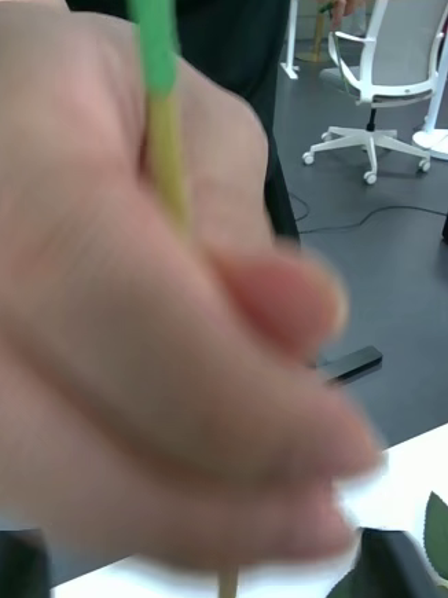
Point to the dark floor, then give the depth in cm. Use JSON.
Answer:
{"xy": [428, 290], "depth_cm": 213.4}

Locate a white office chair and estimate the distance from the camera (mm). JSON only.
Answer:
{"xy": [379, 85], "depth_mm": 2802}

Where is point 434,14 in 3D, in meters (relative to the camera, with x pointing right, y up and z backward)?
(1.061, 1.435, -2.676)

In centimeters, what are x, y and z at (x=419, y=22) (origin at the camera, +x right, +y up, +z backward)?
(98.2, 139.0, -267.1)

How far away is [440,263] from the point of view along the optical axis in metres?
2.312

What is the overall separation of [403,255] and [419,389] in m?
0.833

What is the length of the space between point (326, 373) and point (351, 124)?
8.325ft

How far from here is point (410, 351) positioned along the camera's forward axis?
1838mm

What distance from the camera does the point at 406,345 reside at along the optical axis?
1864mm

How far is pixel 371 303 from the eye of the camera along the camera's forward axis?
6.768ft

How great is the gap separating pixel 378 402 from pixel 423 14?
207.1 cm

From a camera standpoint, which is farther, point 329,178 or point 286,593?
point 329,178

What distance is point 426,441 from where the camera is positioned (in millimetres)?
524

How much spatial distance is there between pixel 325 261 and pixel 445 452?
1822 millimetres

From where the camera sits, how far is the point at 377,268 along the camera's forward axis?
225.8 cm

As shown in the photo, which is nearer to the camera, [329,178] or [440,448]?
[440,448]

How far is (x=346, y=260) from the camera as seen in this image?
2314mm

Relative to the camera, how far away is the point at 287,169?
312.3 cm
